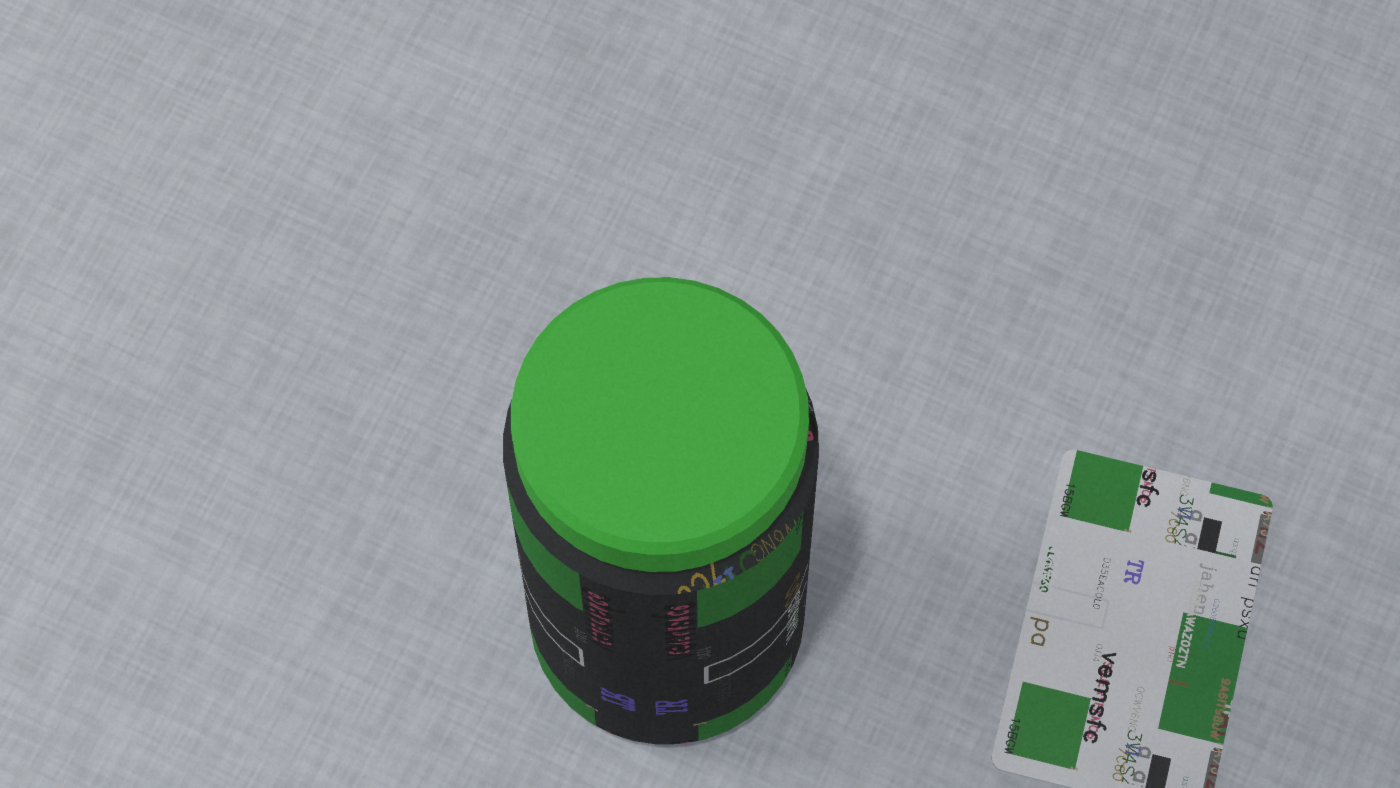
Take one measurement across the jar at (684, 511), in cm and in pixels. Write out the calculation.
Actual span ≈ 6.4 cm
Edge pixels: (511, 511), (813, 511)
Span in pixels = 813 - 511 = 302 px
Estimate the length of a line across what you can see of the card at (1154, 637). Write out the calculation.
Actual span ≈ 5.4 cm
Edge pixels: (1027, 608), (1240, 658)
Span in pixels = sqrt((1240 - 1027)^2 + (658 - 608)^2) = 219 px
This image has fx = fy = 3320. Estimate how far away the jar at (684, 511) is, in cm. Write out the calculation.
Distance = focal length * actual span / span in pixels = 3320 * 6.4 / 302 = 70.4 cm
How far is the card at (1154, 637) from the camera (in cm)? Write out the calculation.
Distance = focal length * actual span / span in pixels = 3320 * 5.4 / 219 = 81.9 cm
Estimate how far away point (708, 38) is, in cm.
88.2
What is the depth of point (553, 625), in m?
0.753
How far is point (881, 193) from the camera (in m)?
0.865
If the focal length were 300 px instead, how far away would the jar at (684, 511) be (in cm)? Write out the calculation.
Distance = focal length * actual span / span in pixels = 300 * 6.4 / 302 = 6.4 cm
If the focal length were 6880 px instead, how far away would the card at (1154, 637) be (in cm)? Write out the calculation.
Distance = focal length * actual span / span in pixels = 6880 * 5.4 / 219 = 169.6 cm
